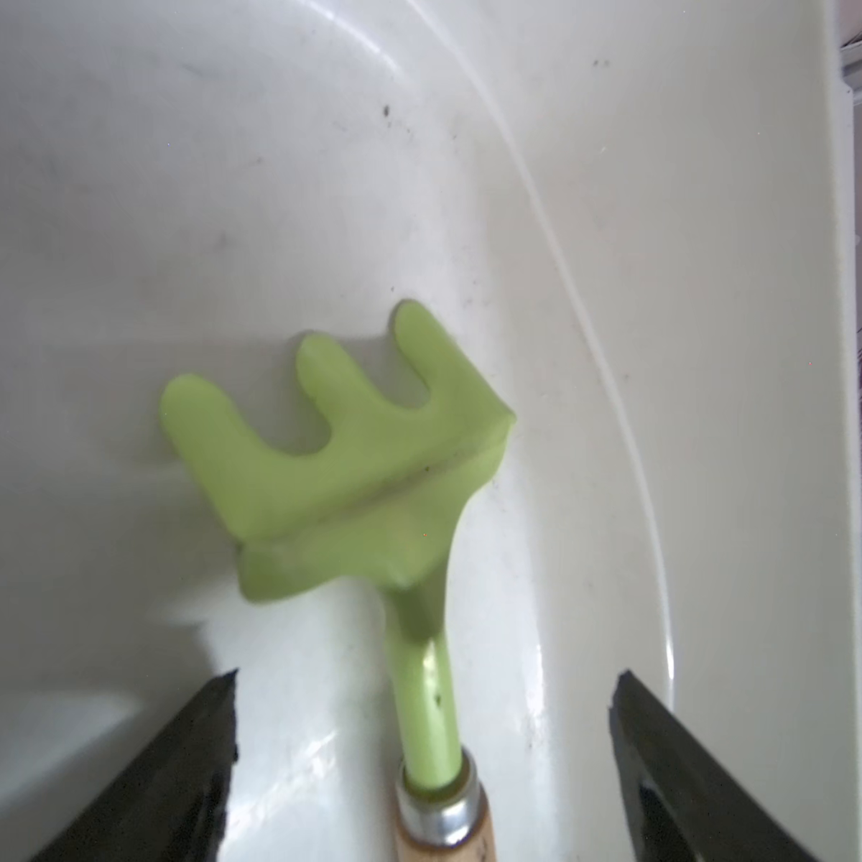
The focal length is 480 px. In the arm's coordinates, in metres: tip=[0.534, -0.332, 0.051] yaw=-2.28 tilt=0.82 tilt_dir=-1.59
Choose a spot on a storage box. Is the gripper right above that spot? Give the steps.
Storage box: pixel (675, 299)
Where the gripper would land: (404, 681)
Offset right in the image ≈ 0.051 m
Offset up in the image ≈ 0.077 m
Image right, in the arm's axes = (cos(yaw), sin(yaw)) = (cos(-2.28), sin(-2.28)) = (-0.651, -0.759)
Image up, in the arm's axes = (-sin(yaw), cos(yaw)) = (0.759, -0.651)
Move = offset right * image right + offset up * image up = 0.051 * (-0.651, -0.759) + 0.077 * (0.759, -0.651) = (0.025, -0.089) m
Goal = tip + move = (0.534, -0.332) + (0.025, -0.089) = (0.559, -0.421) m
Distance to move = sqrt(0.025^2 + (-0.089)^2) = 0.092 m
Lined up (within 0.02 m)? 0.092 >= 0.02, so no
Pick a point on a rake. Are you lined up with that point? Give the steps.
Rake: pixel (340, 463)
Where the gripper would land: (404, 681)
Offset right in the image ≈ -0.017 m
Offset up in the image ≈ 0.044 m
Image right, in the arm's axes = (cos(yaw), sin(yaw)) = (cos(-2.28), sin(-2.28)) = (-0.651, -0.759)
Image up, in the arm's axes = (-sin(yaw), cos(yaw)) = (0.759, -0.651)
Move = offset right * image right + offset up * image up = -0.017 * (-0.651, -0.759) + 0.044 * (0.759, -0.651) = (0.044, -0.016) m
Goal = tip + move = (0.534, -0.332) + (0.044, -0.016) = (0.578, -0.348) m
Distance to move = sqrt(0.044^2 + (-0.016)^2) = 0.047 m
Lined up (within 0.02 m)? 0.047 >= 0.02, so no
